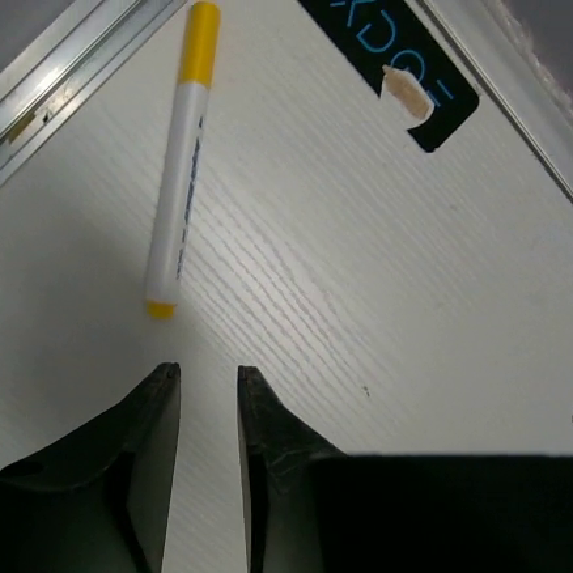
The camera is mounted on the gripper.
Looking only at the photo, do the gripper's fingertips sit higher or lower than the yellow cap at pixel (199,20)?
lower
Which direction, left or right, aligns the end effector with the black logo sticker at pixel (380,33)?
right
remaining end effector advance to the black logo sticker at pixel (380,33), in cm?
14.7 cm
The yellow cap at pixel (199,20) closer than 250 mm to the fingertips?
yep
